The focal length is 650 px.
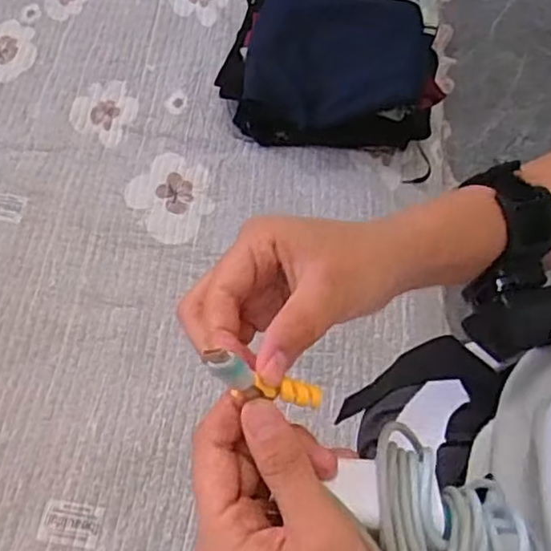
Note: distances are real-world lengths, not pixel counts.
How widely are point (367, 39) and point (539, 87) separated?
35.51 inches

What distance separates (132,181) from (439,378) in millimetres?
700

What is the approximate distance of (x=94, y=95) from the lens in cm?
111.9

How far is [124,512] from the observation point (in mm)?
865

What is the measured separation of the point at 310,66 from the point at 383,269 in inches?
29.00

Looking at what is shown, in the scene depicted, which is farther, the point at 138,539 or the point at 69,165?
the point at 69,165

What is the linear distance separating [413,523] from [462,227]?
0.144 metres

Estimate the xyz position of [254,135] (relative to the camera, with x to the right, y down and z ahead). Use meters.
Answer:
(-0.036, -0.240, 1.074)

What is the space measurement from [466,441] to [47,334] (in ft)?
2.351

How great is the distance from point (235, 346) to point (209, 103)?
92.7cm

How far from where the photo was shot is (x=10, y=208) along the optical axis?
1.023 metres

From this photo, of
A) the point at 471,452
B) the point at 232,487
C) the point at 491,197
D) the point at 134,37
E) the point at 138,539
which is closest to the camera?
the point at 232,487

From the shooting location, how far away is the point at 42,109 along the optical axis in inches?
42.96

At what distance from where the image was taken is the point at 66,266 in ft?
3.266

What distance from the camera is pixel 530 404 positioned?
34.9 centimetres

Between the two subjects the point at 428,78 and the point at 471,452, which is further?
the point at 428,78

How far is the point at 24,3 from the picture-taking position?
1182 millimetres

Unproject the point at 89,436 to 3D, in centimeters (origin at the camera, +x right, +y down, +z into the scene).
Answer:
(-25.3, 21.3, 90.2)

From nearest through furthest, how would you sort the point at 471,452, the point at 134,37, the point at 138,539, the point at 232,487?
the point at 232,487 < the point at 471,452 < the point at 138,539 < the point at 134,37

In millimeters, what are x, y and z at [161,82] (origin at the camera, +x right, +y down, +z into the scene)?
(-207, -353, 1134)

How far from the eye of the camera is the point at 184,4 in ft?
3.903

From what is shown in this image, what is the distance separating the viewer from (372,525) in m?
0.258

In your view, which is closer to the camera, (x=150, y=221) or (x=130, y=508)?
(x=130, y=508)
